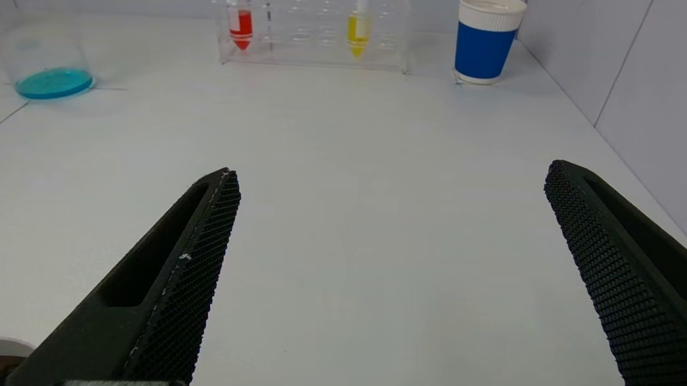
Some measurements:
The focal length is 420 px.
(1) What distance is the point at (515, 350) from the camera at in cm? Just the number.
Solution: 23.3
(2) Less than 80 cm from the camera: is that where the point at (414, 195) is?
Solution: yes
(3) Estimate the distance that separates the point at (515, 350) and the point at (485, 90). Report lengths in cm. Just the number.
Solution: 35.2
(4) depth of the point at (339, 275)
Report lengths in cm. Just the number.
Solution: 27.4
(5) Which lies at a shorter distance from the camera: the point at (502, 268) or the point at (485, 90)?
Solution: point at (502, 268)
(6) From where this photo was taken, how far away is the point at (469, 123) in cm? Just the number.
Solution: 44.0
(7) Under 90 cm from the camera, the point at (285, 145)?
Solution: yes
